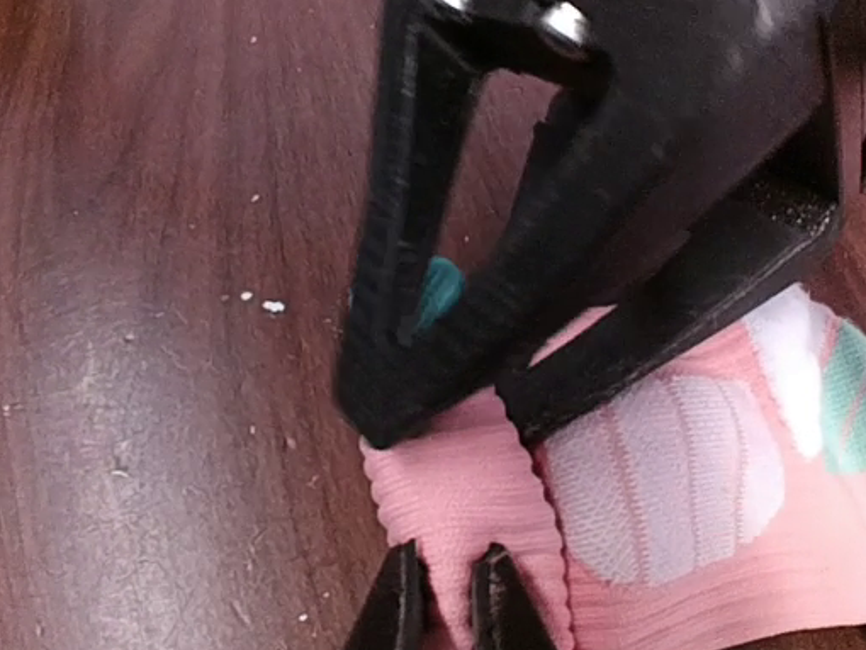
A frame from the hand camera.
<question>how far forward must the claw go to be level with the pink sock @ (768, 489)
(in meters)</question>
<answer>0.017</answer>
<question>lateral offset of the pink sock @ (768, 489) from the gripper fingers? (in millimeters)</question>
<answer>right 73</answer>
